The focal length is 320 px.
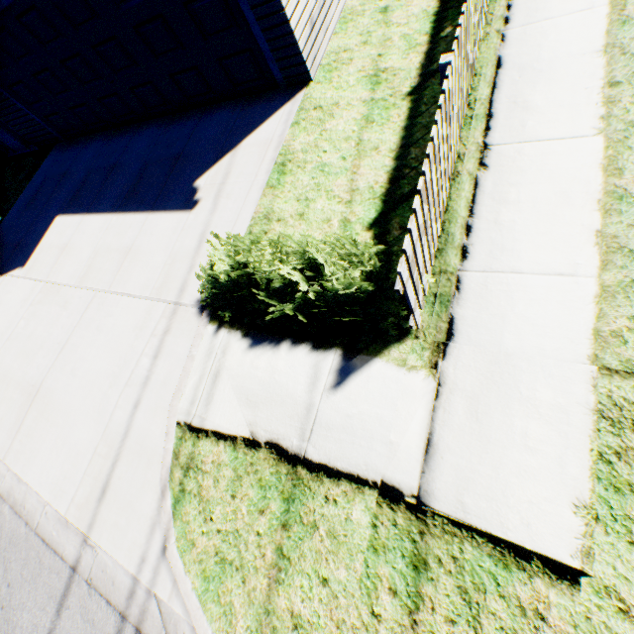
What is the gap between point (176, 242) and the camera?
5.89 m

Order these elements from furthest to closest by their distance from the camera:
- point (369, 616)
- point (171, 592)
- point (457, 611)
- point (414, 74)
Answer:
point (414, 74) → point (171, 592) → point (369, 616) → point (457, 611)

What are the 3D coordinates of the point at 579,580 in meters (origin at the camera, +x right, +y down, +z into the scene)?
(1.86, 1.86, 2.25)

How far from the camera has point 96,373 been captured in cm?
523

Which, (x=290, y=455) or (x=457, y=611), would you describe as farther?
(x=290, y=455)

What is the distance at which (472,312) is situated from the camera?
10.7 feet

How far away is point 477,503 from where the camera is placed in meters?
2.63

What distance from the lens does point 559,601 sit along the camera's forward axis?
88.3 inches

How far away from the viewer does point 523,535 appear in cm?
245

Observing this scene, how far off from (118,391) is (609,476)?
580 cm

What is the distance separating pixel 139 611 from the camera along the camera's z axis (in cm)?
346

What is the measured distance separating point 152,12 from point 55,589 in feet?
30.6

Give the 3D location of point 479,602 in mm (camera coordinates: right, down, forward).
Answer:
(1232, 2161, 2396)

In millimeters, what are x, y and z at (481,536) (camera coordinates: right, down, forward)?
(1321, 1758, 2539)

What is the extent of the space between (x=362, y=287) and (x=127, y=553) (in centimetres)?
417

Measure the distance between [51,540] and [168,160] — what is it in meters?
7.23

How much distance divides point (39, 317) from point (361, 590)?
7.79m

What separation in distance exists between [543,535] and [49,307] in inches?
346

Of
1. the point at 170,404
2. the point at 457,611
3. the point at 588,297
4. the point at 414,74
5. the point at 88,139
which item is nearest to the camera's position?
the point at 457,611

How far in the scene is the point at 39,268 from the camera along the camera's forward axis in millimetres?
7668

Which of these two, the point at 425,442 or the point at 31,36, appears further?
the point at 31,36

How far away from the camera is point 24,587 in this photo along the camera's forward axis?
4156mm

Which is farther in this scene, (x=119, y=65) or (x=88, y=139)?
(x=88, y=139)
